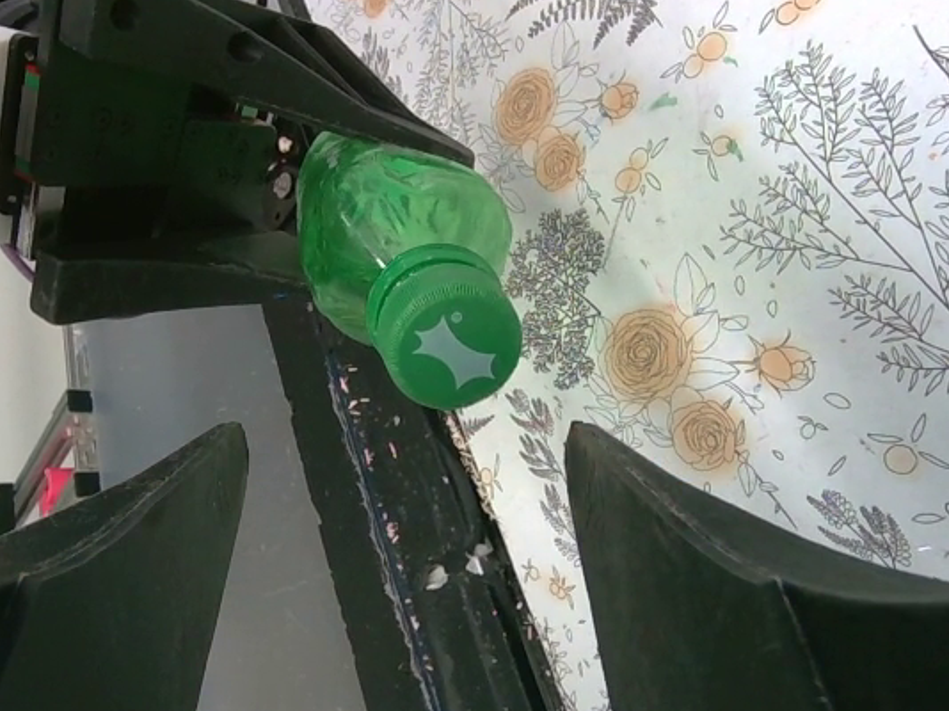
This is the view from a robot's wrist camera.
The straight-line distance between the gripper tips and the green plastic screw cap is 2.5 cm.
The straight-line distance between the gripper tips and the green bottle is 5.2 cm.
